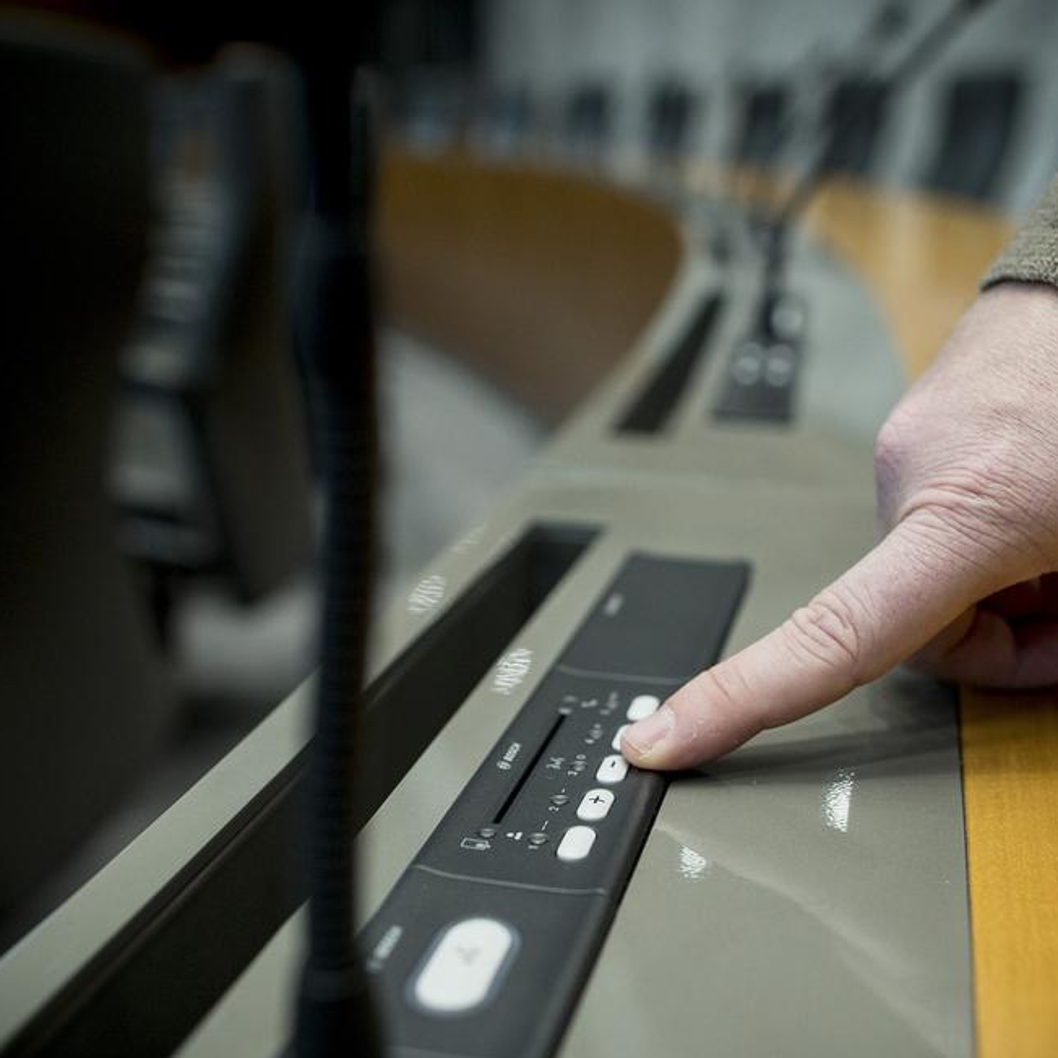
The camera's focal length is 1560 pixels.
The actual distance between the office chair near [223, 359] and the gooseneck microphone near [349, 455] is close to 143.2 cm.
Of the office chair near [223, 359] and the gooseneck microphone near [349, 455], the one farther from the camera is the office chair.
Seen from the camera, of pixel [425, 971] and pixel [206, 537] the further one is pixel [206, 537].
